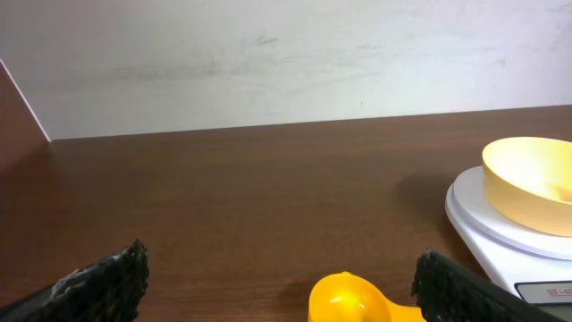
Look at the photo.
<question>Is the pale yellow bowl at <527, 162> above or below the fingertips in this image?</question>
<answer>The pale yellow bowl at <527, 162> appears above the fingertips in the image.</answer>
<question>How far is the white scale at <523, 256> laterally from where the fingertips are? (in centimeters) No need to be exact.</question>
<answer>From here, 21 centimeters right.</answer>
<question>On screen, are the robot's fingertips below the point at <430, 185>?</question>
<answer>Yes.</answer>
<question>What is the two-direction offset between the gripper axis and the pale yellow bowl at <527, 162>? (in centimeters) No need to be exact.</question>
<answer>In gripper coordinates, pointing the fingers straight at the pale yellow bowl at <527, 162> calls for a shift of 27 centimeters right and 7 centimeters down.</answer>
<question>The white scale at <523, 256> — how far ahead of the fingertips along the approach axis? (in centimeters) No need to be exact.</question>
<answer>The white scale at <523, 256> is 12 centimeters ahead.</answer>
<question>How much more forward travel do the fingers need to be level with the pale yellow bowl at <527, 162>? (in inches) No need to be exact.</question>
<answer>The pale yellow bowl at <527, 162> is 9 inches ahead.</answer>
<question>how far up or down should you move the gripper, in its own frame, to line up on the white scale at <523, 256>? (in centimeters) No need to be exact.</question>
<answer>The up/down move of the end effector in its own frame that lines it up with the white scale at <523, 256> is 12 centimeters down.</answer>
